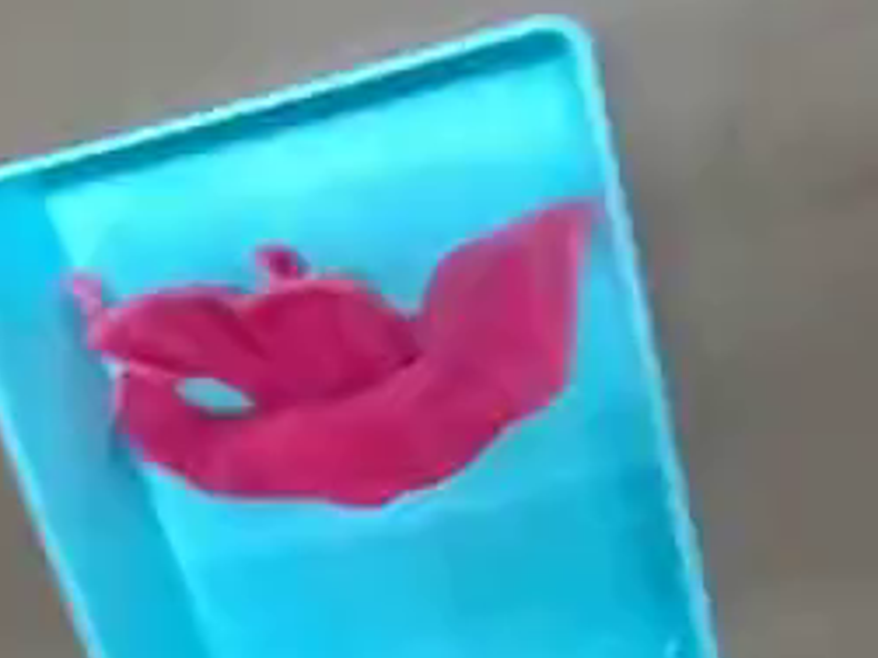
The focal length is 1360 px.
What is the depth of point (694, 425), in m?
0.595
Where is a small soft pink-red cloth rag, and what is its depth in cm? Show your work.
Location: (376, 404)
Opposite edges: (118, 407), (574, 338)
Span in pixels = sqrt((574 - 118)**2 + (407 - 338)**2) = 461 px
Physical span ~ 20.1 cm
Depth = focal length * physical span / span in pixels = 1360 * 20.1 / 461 = 59.3 cm
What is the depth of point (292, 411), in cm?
56.7
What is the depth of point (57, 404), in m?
0.548
